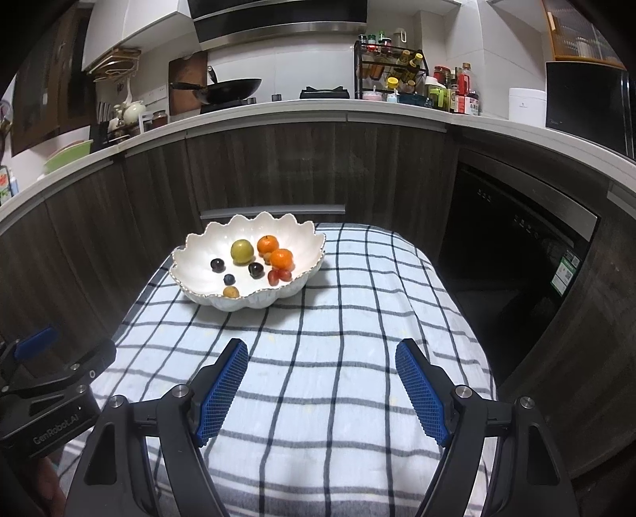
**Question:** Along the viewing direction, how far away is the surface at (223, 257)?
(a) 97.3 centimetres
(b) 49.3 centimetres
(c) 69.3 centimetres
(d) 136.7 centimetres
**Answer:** (b) 49.3 centimetres

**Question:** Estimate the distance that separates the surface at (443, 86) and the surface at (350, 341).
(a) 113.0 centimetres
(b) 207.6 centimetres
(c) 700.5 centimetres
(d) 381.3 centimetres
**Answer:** (a) 113.0 centimetres

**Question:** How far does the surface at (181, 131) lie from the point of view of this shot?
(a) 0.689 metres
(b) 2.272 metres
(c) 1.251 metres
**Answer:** (a) 0.689 metres

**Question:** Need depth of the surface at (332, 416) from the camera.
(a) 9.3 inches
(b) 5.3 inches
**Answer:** (a) 9.3 inches

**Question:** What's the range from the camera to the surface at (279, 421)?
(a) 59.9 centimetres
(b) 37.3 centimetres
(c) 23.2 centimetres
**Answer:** (c) 23.2 centimetres

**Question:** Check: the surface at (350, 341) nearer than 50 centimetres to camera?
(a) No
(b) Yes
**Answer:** (b) Yes

